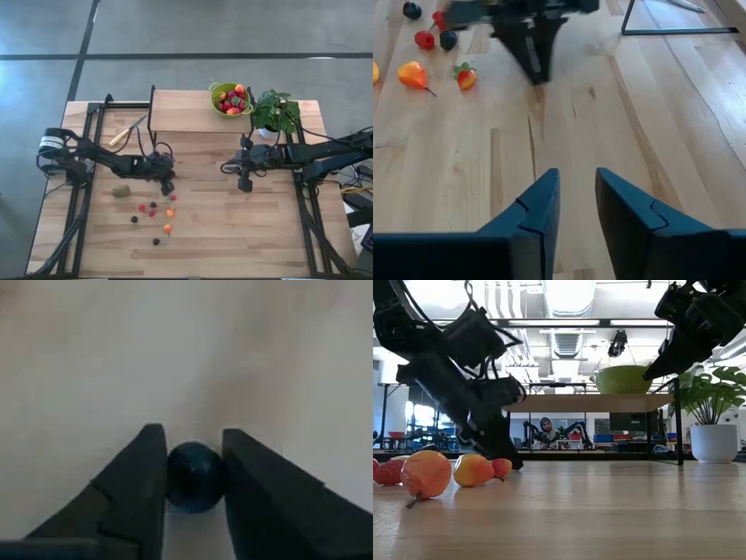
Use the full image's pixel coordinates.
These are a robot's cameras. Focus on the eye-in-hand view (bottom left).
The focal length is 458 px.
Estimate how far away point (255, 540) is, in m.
0.08
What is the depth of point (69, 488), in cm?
10.5
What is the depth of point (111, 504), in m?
0.07
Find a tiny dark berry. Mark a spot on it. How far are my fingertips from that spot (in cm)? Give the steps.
Where the fingertips would meet: at (194, 446), depth ≈ 11.0 cm
Tiny dark berry: at (193, 472), depth ≈ 9.4 cm
Ahead = object depth - fingertip depth = 9.4 - 11.0 = -1.6 cm
Right of the fingertips ≈ -0.2 cm
Down from the fingertips ≈ 0.3 cm
Distance = √(ahead² + right² + down²) = √((-1.6)² + (-0.2)² + 0.3²) = 1.6 cm
